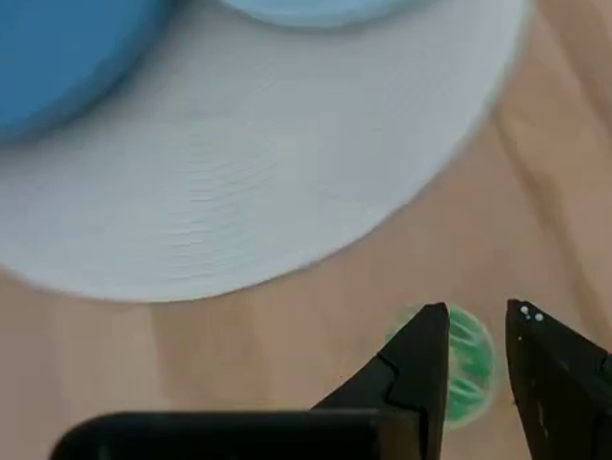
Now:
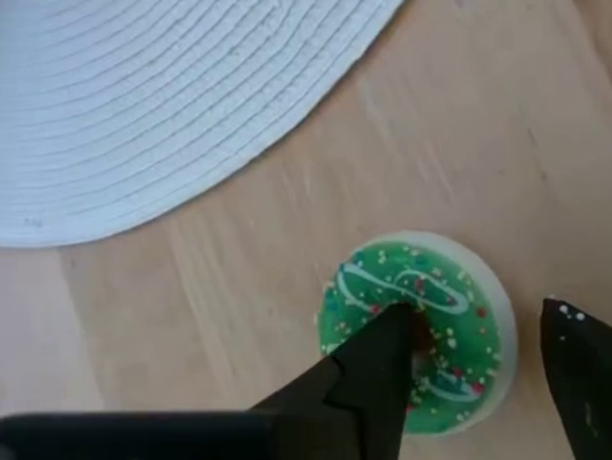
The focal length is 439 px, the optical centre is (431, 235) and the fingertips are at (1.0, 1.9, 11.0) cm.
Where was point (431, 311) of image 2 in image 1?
[455, 341]
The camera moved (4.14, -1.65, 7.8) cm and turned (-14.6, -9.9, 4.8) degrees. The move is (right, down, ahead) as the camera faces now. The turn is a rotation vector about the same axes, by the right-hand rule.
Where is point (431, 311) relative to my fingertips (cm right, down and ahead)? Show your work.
Same point in image 1: (455, 341)
Lens distortion: small
Without the rotation = (455, 341) rotated by (14.6, 9.9, -4.8) degrees = (535, 223)
Disparity in x = 535 − 431 = 104 px
Pixels from centre = 535 − 431 = 104 px
Depth = (focal length × move right − pixels from centre × move ahead) / disparity = (439 × 4.14 − 104 × 7.8) / 104 = (1817.46 − 811.2) / 104 = 1006.26 / 104 = 9.7 cm
Right of the camera = (x − centre x) × depth / focal length = (431 − 431) × 9.7 / 439 = 0.0 cm
Down from the camera = (y − centre y) × depth / focal length = (311 − 235) × 9.7 / 439 = 1.7 cm
From the fingertips = (right, down, depth) − fingertips = (0.0, 1.7, 9.7) − (1.0, 1.9, 11.0) = (-1.0, -0.2, -1.3) cm
Between the fingers? yes
